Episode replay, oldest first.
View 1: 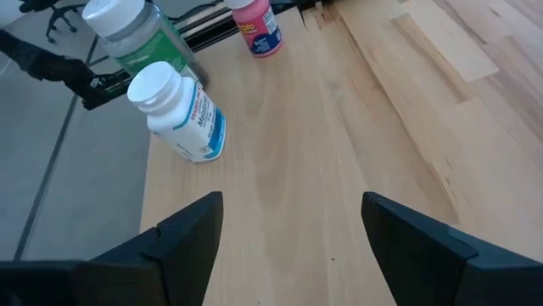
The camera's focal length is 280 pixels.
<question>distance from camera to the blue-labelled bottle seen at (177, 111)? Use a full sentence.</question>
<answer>The camera sees the blue-labelled bottle seen at (177, 111) at a depth of 8.0 inches.</answer>
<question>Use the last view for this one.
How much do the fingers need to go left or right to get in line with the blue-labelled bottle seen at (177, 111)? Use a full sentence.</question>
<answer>The left/right gap between the gripper fingers and the blue-labelled bottle seen at (177, 111) measures 3.1 inches to the left.</answer>
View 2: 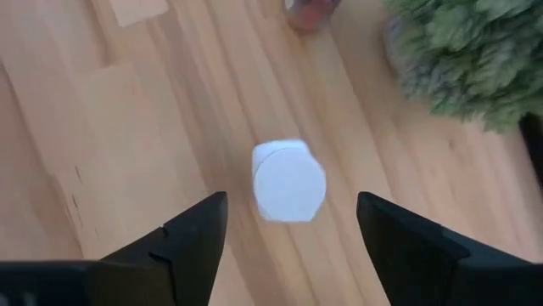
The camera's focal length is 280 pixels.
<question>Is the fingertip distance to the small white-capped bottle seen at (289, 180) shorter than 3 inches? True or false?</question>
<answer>True</answer>
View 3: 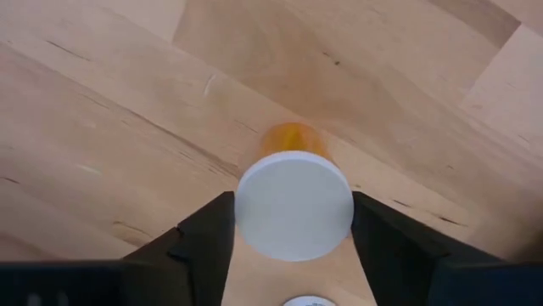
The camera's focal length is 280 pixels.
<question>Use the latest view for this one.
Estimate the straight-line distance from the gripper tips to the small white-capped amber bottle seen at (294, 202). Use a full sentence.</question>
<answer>From the fingertips, the distance to the small white-capped amber bottle seen at (294, 202) comes to 0.5 inches.</answer>
